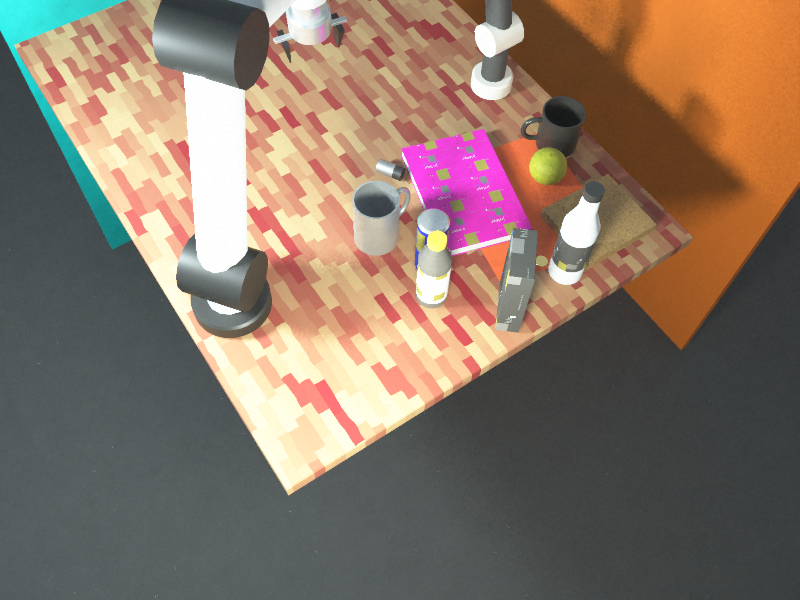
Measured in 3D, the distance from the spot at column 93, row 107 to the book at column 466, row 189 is 0.75 metres.
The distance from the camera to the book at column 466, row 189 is 1.51 metres.
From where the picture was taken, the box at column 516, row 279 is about 1.24 metres away.
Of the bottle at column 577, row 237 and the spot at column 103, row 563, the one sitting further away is the spot at column 103, row 563.
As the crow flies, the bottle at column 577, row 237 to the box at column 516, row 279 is 0.15 metres.
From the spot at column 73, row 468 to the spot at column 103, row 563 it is 0.25 metres.
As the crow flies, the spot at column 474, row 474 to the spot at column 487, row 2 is 1.11 metres.
